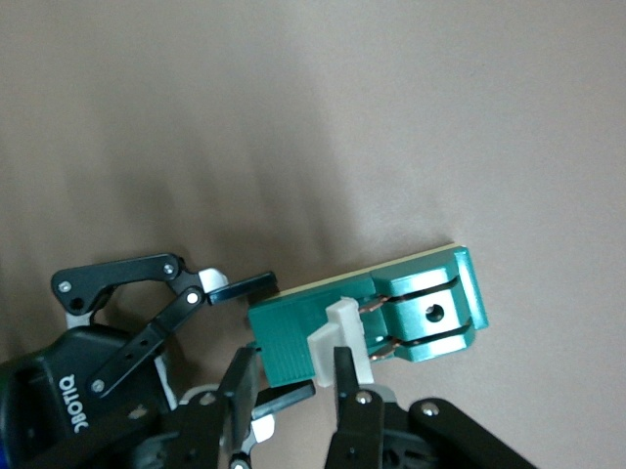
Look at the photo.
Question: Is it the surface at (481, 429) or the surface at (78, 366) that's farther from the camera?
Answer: The surface at (78, 366)

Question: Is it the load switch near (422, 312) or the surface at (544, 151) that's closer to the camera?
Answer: The load switch near (422, 312)

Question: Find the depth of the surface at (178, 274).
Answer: ~19.3 centimeters

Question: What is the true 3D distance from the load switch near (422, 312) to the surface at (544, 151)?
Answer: ~12.1 centimeters

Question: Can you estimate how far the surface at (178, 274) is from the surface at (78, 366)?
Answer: ~6.1 centimeters

